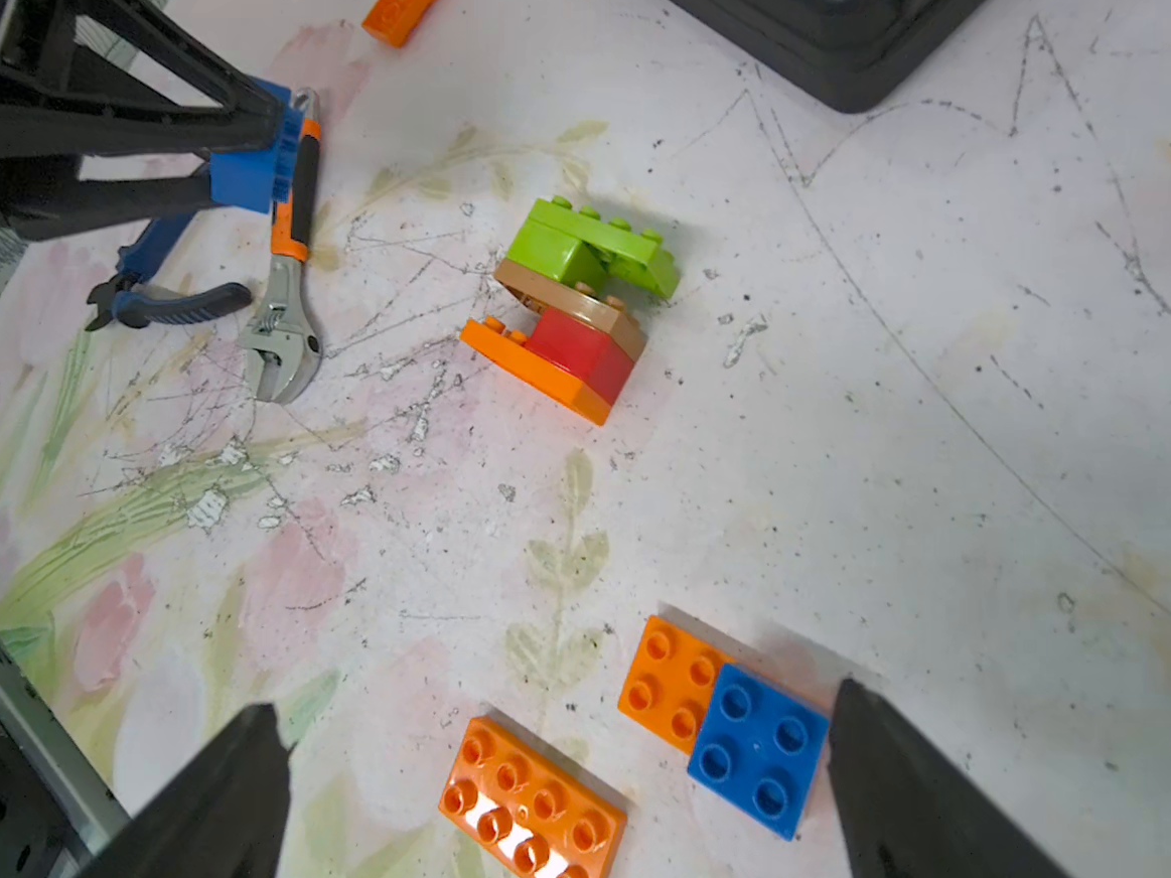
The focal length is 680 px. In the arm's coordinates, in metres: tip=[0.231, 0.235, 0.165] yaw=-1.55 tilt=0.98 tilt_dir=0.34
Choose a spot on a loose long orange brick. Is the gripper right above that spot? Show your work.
Loose long orange brick: pixel (533, 819)
Spot straight below the gripper: (736, 718)
Offset right in the image ≈ -0.076 m
Offset up in the image ≈ -0.031 m
Image right, in the arm's axes = (cos(yaw), sin(yaw)) = (cos(-1.55), sin(-1.55)) = (0.021, -1.000)
Image up, in the arm's axes = (-sin(yaw), cos(yaw)) = (1.000, 0.021)
Move = offset right × image right + offset up × image up = -0.076 × (0.021, -1.000) + (-0.031) × (1.000, 0.021) = (-0.033, 0.075) m
Goal = tip + move = (0.231, 0.235) + (-0.033, 0.075) = (0.198, 0.310) m
Distance to move = √((-0.033)² + 0.075²) = 0.082 m
Lined up (within 0.02 m)? 0.082 ≥ 0.02, so no
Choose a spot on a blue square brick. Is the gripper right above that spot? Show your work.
Blue square brick: pixel (756, 765)
Spot straight below the gripper: (736, 718)
Offset right in the image ≈ 0.005 m
Offset up in the image ≈ -0.011 m
Image right, in the arm's axes = (cos(yaw), sin(yaw)) = (cos(-1.55), sin(-1.55)) = (0.021, -1.000)
Image up, in the arm's axes = (-sin(yaw), cos(yaw)) = (1.000, 0.021)
Move = offset right × image right + offset up × image up = 0.005 × (0.021, -1.000) + (-0.011) × (1.000, 0.021) = (-0.011, -0.005) m
Goal = tip + move = (0.231, 0.235) + (-0.011, -0.005) = (0.220, 0.230) m
Distance to move = √((-0.011)² + (-0.005)²) = 0.012 m
Lined up (within 0.02 m)? 0.012 < 0.02, so yes
